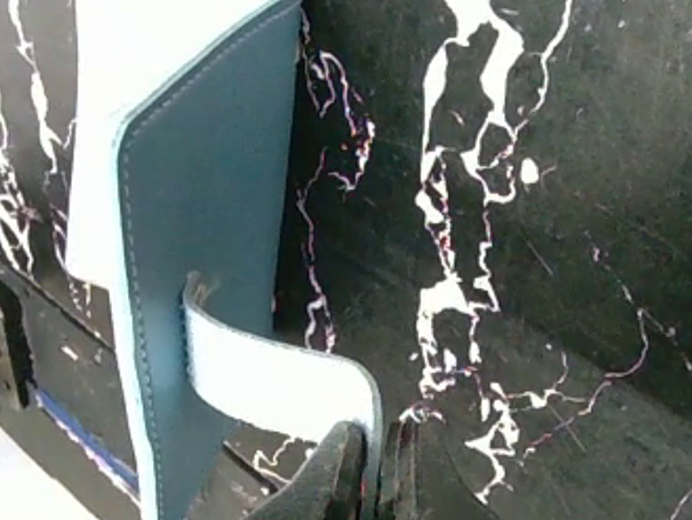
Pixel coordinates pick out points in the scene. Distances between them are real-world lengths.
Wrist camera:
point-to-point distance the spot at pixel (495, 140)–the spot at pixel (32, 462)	37.3 cm
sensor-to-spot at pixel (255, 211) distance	19.6 cm
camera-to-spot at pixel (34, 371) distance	40.3 cm
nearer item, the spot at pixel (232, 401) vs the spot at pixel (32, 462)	The spot at pixel (232, 401)
